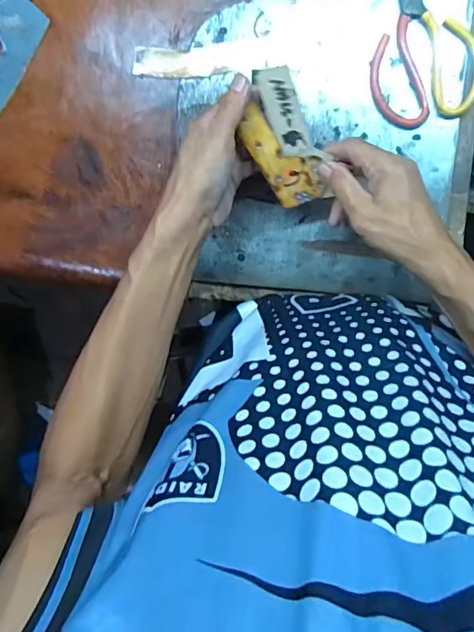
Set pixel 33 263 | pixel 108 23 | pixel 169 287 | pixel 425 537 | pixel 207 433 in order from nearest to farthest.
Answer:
1. pixel 425 537
2. pixel 207 433
3. pixel 169 287
4. pixel 108 23
5. pixel 33 263

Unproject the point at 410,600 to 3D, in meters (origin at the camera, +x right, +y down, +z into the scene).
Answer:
(0.070, 0.109, 0.199)

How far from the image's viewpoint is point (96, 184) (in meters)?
0.486

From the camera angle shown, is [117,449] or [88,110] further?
[88,110]

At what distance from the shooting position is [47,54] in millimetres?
453

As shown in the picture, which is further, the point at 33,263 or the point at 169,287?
the point at 33,263

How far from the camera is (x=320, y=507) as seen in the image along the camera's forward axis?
9.31 inches

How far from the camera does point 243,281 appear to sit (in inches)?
19.24

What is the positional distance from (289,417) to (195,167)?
19.7 centimetres

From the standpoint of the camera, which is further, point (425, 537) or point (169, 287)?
point (169, 287)

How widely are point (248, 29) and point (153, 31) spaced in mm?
95

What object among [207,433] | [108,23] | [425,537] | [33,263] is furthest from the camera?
[33,263]

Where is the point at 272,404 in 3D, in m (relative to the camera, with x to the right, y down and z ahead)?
(0.025, 0.055, 0.320)

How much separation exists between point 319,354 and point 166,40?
33.9 centimetres

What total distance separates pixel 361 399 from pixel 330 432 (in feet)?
0.145

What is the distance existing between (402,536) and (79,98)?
0.466 metres

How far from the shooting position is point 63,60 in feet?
1.480

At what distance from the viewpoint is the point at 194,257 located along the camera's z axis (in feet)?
1.282

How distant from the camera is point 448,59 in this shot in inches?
15.38

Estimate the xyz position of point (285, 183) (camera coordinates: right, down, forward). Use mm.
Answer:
(44, -120, 399)

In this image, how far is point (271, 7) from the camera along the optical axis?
40.6 cm

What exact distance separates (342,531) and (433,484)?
53 mm

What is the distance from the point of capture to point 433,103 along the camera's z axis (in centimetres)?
40.3
